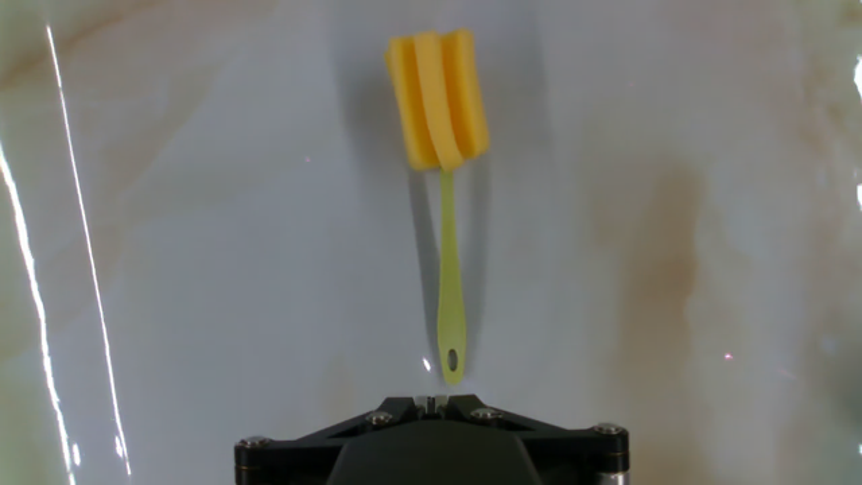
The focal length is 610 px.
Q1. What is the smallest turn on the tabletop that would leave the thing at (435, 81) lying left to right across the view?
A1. 80 degrees.

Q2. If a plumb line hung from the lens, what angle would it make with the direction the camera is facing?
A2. 1 degree.

